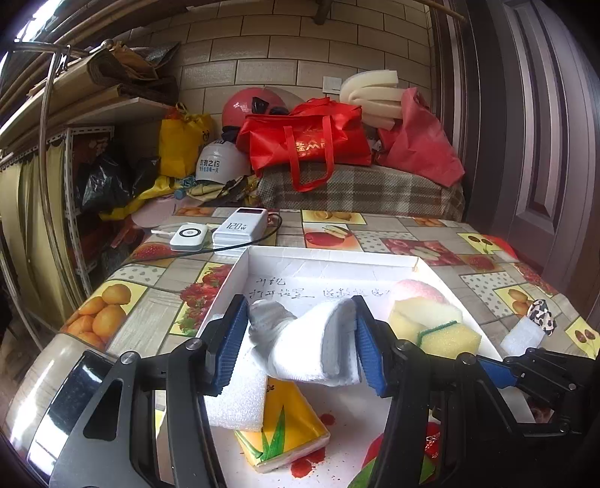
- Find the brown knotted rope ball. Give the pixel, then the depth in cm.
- I can't tell, because I don't see any brown knotted rope ball.
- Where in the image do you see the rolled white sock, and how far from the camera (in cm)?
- (311,345), 7.8 cm
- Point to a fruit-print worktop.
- (124,293)
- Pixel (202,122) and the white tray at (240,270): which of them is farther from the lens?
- Pixel (202,122) is the more distant one.
